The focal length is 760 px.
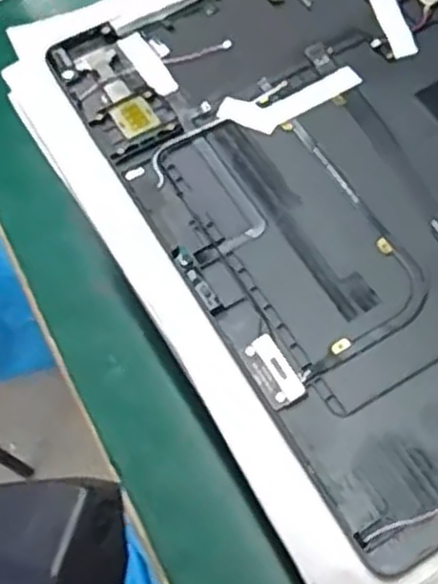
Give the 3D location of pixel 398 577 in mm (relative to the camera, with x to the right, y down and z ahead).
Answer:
(52, 82, 214)

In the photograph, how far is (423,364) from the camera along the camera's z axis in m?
0.245

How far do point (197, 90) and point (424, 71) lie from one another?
95 mm

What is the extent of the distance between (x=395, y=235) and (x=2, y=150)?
0.907 feet

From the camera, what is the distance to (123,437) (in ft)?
1.210

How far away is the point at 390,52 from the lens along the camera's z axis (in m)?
0.315

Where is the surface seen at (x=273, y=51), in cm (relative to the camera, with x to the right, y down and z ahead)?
(2.4, -10.3, 32.5)

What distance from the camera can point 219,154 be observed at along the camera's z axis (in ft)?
0.998

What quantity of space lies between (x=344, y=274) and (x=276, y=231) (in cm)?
3.2

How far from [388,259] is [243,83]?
0.337 ft

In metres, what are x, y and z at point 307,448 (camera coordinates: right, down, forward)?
(0.028, 0.049, 0.235)

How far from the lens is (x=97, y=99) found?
32.4cm

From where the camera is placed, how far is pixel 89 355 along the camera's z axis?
39.0 cm

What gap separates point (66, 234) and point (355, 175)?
0.632 ft

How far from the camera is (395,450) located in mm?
231

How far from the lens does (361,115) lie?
0.303 metres

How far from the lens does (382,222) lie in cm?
27.4
